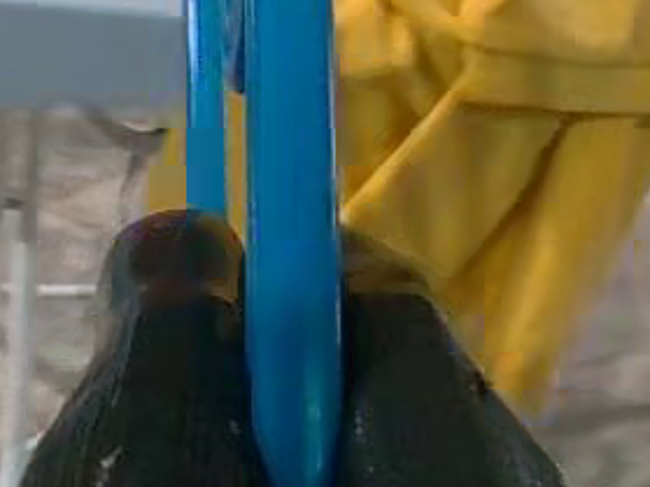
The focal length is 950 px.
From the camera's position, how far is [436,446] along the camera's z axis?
63mm

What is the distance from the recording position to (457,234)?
0.395 metres

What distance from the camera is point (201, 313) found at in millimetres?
73

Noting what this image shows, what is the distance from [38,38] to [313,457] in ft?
0.962

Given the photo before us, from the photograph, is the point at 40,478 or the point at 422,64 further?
the point at 422,64

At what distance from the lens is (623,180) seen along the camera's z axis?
1.342 ft

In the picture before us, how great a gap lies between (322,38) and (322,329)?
2.4cm

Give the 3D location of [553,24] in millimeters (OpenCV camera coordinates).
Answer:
(82, -80, 354)

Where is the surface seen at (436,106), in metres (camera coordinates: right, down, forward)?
(0.041, -0.053, 0.367)

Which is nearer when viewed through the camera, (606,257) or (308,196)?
(308,196)

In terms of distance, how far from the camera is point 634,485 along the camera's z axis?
121.7 cm

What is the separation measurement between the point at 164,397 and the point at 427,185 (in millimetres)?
318

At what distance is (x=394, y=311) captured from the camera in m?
0.076

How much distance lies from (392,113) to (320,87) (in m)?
0.297

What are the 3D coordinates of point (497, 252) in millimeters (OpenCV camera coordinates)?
(71, 3, 410)

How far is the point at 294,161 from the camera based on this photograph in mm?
72

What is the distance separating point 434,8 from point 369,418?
31.3 cm

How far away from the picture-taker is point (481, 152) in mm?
380

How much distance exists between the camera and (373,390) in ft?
0.220

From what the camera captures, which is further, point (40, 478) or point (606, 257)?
point (606, 257)

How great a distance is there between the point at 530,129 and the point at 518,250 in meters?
0.054
